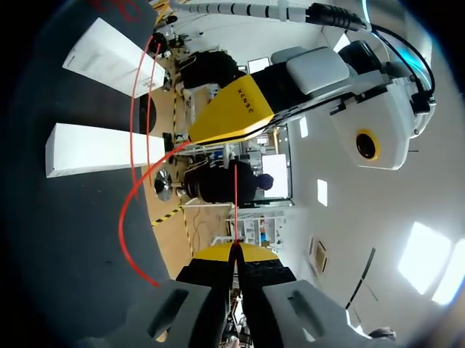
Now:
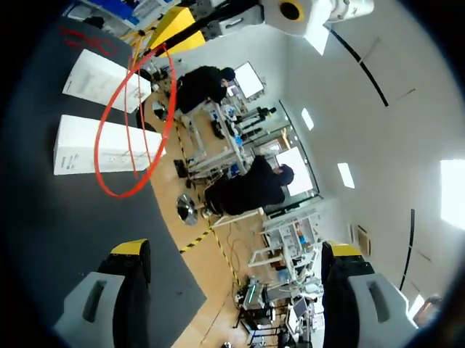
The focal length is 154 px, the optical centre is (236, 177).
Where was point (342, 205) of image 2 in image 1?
[310, 217]
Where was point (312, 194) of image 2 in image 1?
[285, 197]
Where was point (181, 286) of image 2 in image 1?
[157, 277]
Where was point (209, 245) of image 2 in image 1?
[176, 223]
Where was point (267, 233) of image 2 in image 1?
[231, 222]
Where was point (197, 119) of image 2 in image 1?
[198, 96]
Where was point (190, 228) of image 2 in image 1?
[162, 203]
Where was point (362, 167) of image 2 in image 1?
[340, 192]
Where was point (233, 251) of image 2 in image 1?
[197, 232]
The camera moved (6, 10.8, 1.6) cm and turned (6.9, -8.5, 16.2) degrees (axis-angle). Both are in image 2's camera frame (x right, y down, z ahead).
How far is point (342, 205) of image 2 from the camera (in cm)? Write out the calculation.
Match in image 1: (310, 217)
Lens distortion: too large to triangulate
Depth by eye: about 356.6 cm
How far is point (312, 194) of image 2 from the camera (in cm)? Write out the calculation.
Match in image 1: (285, 197)
Lens distortion: too large to triangulate
Depth by eye: about 530.5 cm
